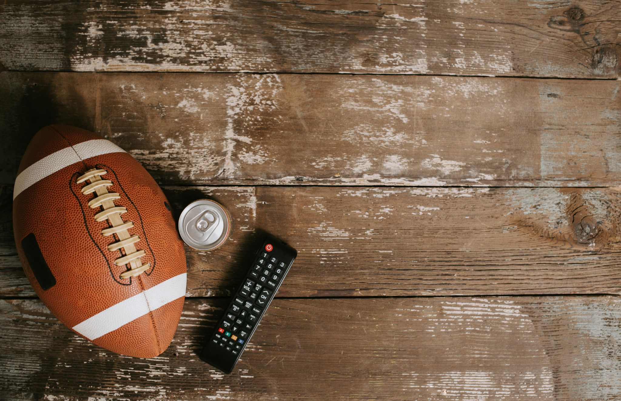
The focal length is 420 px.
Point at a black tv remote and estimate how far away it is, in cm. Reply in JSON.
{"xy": [249, 304], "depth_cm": 53.5}
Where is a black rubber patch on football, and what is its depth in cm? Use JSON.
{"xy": [38, 262], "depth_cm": 42.9}
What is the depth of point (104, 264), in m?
0.424
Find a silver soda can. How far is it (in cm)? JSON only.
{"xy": [204, 224], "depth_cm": 52.1}
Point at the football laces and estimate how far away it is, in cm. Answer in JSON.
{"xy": [113, 222], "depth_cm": 42.6}
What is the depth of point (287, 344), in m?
0.558
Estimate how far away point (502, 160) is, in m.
0.578
